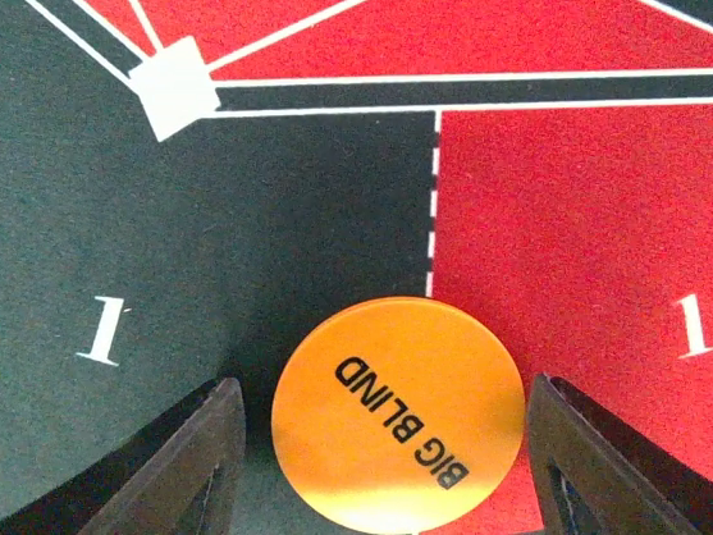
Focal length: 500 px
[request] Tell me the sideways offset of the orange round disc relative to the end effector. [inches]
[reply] right by 0.1
